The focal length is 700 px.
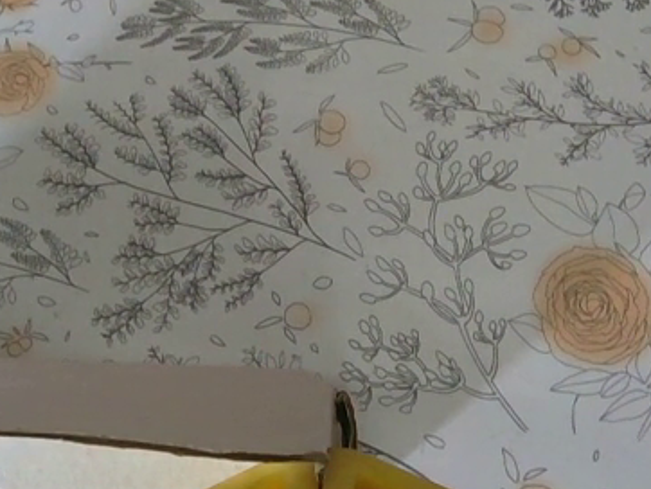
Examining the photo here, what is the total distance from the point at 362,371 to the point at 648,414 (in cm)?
9.1

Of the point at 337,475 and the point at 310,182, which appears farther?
the point at 310,182

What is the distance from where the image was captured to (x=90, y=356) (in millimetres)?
234

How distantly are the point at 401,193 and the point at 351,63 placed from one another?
0.052 meters

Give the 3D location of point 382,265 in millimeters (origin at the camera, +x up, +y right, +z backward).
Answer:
(-7, 19, -237)

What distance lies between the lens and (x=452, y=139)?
0.246m

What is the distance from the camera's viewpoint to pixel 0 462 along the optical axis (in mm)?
96

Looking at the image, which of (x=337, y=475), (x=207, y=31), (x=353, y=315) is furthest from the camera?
(x=207, y=31)

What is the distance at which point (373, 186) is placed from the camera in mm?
243

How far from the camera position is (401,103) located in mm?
250

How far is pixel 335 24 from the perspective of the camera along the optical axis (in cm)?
25.7

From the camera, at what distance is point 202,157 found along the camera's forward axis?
0.248 m

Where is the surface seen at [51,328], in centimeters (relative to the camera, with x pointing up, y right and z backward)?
(-2.8, -9.3, -23.7)

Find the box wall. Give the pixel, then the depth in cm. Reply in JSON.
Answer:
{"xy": [17, 401], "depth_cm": 10.3}

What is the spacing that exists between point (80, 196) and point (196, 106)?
52 mm

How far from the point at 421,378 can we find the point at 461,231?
51mm

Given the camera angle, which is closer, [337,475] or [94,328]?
[337,475]

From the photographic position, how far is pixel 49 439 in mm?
95
